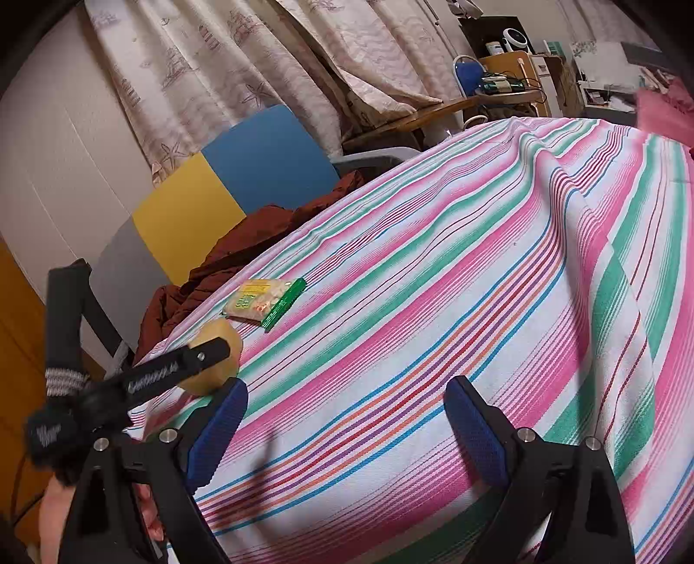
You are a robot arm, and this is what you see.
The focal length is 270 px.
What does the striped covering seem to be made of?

Woven fabric

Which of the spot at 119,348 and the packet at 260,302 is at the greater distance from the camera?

the spot at 119,348

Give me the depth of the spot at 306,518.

92 mm

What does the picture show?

A black gripper hovers over a striped cloth with a small green-ended packet and a round tan object on it.

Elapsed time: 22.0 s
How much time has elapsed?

22.0 seconds have elapsed.

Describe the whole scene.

A surface covered with a pink, green, blue and white striped cloth fills most of the view, with a small packet and a round tan object lying on it. Behind it are a chair back with grey, yellow and blue sections, a dark reddish-brown cloth and patterned curtains. Black gripper jaws reach in from the bottom, and a cluttered desk area is visible at the upper right.

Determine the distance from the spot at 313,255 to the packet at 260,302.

92 mm

